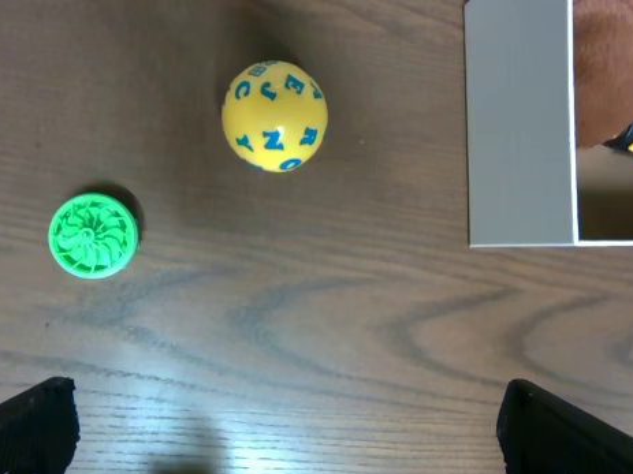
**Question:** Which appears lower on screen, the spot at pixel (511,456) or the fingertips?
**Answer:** the spot at pixel (511,456)

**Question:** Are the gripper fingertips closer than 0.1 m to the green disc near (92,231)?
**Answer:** nope

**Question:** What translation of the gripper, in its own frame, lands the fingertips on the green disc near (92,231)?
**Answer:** left: 0.114 m, down: 0.037 m, forward: 0.172 m

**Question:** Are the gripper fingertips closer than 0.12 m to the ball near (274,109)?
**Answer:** nope

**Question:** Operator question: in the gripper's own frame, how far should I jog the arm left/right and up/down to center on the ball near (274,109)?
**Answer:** left: 0.004 m, up: 0.032 m

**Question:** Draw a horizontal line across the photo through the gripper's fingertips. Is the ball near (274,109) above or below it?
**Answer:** above

